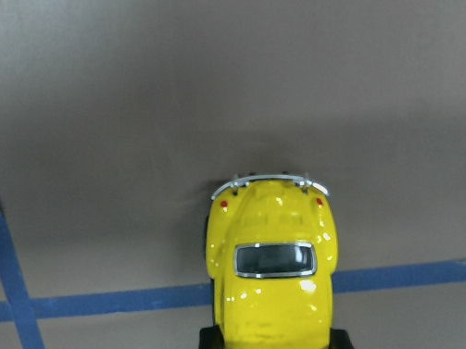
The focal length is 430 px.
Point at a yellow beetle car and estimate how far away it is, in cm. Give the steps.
Position in the image: (271, 236)
Endpoints: (214, 298), (332, 298)
Span in the image = 332 − 214 = 118 px
Physical span ≈ 4.0 cm
Depth = focal length × physical span / span in the image = 430 × 4.0 / 118 = 14.6 cm
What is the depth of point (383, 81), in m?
0.152
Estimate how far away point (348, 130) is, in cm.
15.7
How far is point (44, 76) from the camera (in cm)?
15.5
